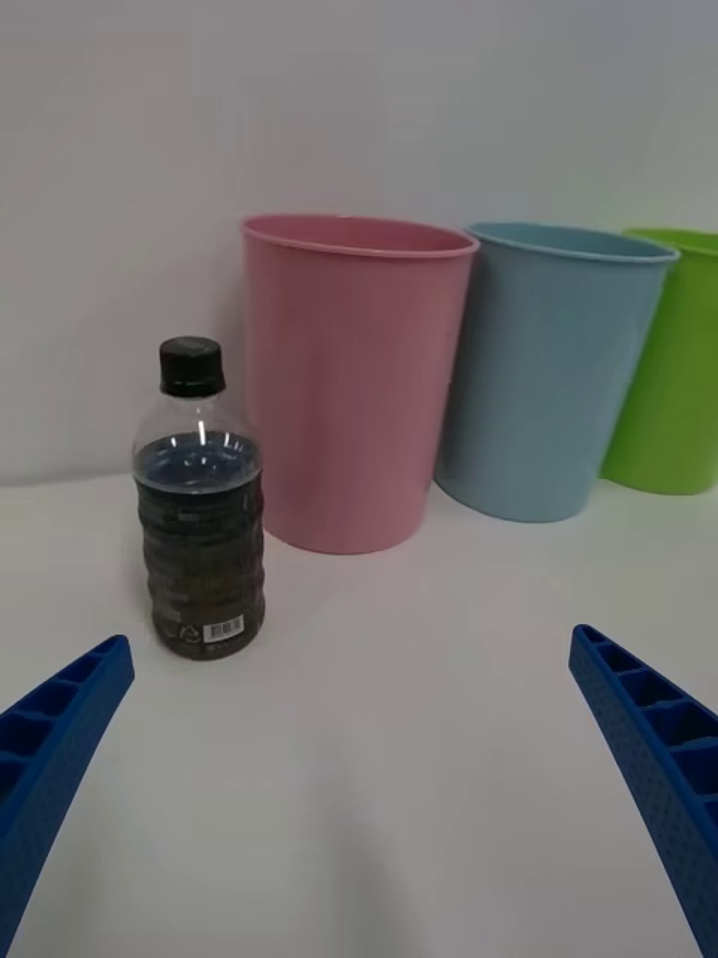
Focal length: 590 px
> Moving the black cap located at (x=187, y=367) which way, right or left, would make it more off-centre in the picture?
left
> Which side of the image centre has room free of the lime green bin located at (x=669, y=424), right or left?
left
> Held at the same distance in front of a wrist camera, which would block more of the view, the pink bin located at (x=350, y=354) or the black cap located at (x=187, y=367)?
the pink bin
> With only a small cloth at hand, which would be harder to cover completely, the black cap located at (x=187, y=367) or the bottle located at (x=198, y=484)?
the bottle
